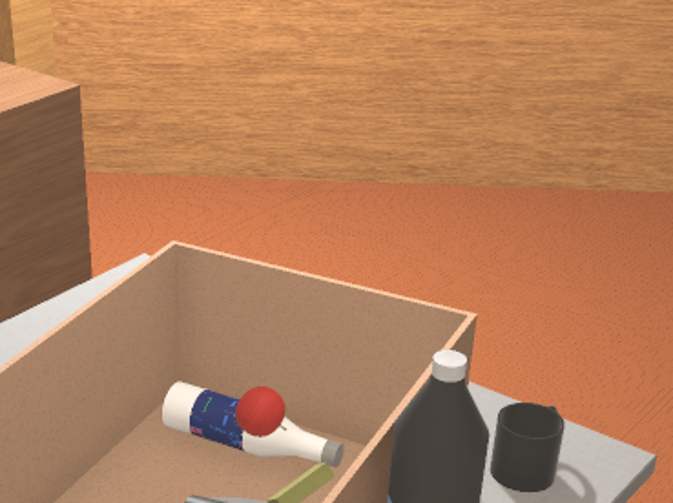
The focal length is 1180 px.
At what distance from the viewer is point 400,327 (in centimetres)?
139.2

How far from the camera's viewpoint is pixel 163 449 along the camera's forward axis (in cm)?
144.9

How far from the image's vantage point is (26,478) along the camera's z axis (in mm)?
1275

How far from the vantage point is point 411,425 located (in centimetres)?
109.4

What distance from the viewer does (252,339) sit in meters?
1.491

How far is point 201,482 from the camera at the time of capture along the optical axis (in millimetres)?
1393

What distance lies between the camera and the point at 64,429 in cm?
133.0

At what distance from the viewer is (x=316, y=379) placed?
58.02 inches

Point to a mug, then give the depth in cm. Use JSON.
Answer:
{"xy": [524, 454], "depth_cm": 139.5}

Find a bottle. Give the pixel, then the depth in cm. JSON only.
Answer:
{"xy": [227, 431], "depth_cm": 142.9}
